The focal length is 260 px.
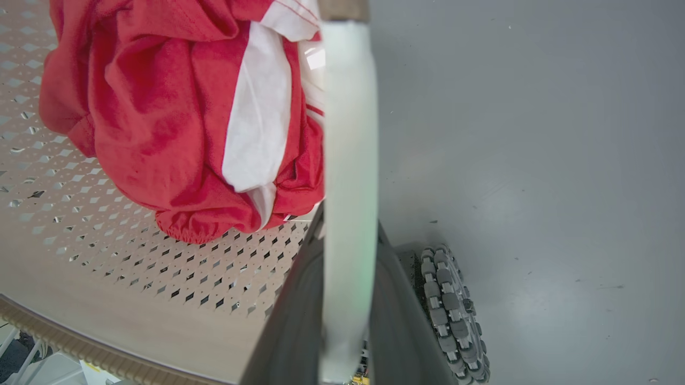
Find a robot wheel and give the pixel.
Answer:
[455, 310]

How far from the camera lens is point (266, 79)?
18.4 cm

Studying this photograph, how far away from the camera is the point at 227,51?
0.169 m

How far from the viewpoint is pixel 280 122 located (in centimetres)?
19.1

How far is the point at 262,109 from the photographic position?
18.7cm

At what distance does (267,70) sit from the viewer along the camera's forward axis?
0.183m

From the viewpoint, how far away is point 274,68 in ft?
0.602

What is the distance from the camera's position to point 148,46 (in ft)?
0.560
